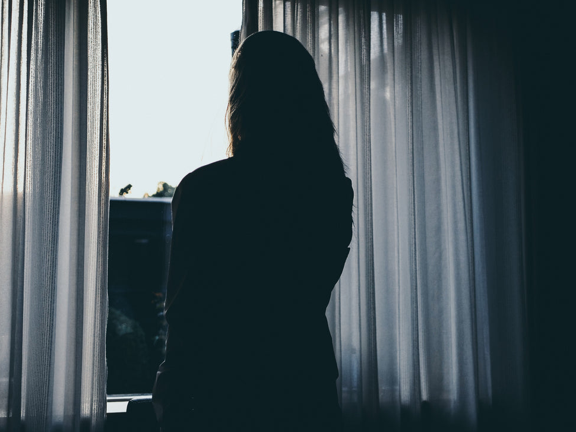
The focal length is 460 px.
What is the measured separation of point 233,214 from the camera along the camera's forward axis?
0.75 metres

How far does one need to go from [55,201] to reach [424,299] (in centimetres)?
147

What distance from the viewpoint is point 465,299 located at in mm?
1959

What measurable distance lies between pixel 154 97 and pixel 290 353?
1.48 metres

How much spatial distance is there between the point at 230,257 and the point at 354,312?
3.95ft

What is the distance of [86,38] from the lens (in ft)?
5.50

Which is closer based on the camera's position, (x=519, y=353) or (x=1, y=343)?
(x=1, y=343)

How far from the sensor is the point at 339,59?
1.93 meters

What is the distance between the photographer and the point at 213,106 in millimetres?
1988

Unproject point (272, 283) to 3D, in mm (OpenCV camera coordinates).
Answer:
(-26, 111, 762)

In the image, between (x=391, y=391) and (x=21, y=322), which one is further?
(x=391, y=391)

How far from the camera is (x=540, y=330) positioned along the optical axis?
204cm

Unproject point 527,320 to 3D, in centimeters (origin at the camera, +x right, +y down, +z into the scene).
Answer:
(105, 46, 204)

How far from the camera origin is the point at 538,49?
2.15 meters

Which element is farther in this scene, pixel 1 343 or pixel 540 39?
pixel 540 39

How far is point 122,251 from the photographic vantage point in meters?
1.92

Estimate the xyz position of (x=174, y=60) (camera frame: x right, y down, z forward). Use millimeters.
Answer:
(-487, -665, 1974)

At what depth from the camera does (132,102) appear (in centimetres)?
192

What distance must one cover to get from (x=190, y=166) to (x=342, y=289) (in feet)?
2.68

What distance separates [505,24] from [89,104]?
1854 millimetres

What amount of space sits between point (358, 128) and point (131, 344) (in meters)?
1.28
